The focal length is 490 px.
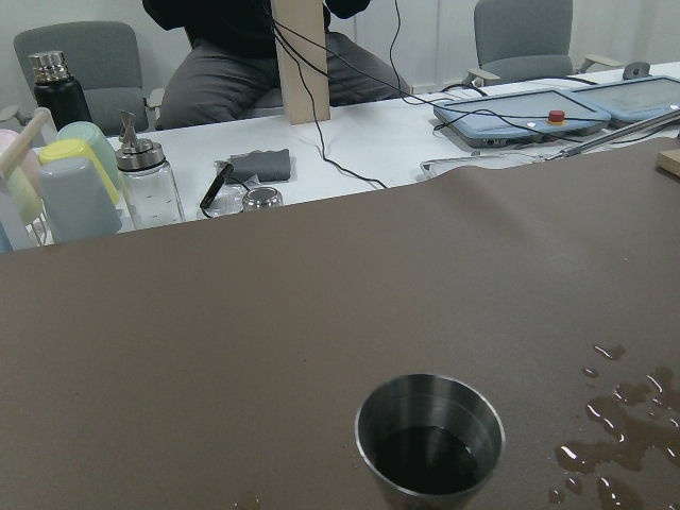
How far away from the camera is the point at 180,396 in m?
0.324

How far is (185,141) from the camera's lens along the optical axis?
105.1 centimetres

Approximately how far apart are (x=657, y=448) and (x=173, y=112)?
1.147 metres

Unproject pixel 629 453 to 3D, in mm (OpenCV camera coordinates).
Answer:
(160, 108, 273)

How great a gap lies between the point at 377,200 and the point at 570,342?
262mm

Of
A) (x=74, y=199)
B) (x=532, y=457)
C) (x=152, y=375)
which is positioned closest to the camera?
(x=532, y=457)

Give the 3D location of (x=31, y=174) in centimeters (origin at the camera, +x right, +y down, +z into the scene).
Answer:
(-37.9, -10.2, 60.4)

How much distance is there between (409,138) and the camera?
3.265 ft

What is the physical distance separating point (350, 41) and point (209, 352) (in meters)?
1.232

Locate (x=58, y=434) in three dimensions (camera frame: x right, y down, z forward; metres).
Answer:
(-0.174, 0.109, 0.304)

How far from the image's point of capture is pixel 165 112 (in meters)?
1.171

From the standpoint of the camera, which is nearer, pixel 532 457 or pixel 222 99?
pixel 532 457

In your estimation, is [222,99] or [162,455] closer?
[162,455]

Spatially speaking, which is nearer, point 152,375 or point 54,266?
point 152,375

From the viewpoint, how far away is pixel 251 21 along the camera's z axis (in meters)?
1.300

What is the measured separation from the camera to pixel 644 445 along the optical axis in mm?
276

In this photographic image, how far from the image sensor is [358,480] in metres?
0.268

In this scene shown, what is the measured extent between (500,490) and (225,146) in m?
0.891

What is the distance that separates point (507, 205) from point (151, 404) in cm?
38.7

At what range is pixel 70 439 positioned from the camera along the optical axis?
0.985 feet

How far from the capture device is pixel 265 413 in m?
0.310

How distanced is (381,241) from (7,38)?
83.83 inches

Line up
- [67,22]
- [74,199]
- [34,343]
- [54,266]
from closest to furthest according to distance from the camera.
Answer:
[34,343] → [54,266] → [74,199] → [67,22]
